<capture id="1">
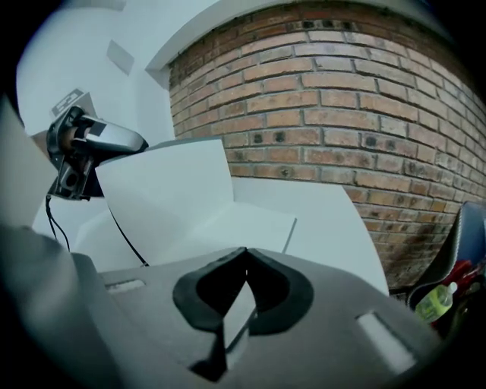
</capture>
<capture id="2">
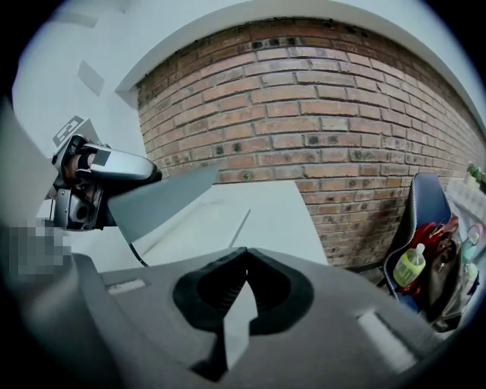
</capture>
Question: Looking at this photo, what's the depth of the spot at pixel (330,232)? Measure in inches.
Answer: 19.3 in

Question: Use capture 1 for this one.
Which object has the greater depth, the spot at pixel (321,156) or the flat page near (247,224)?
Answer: the spot at pixel (321,156)

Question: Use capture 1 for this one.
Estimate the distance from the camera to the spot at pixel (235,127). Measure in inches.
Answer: 16.0 in

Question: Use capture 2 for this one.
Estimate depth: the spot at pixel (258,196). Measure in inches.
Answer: 13.8 in

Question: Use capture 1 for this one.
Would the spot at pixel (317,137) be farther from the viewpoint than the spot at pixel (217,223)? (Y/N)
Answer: Y

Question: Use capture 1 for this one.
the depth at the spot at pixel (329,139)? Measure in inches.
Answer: 11.2 in

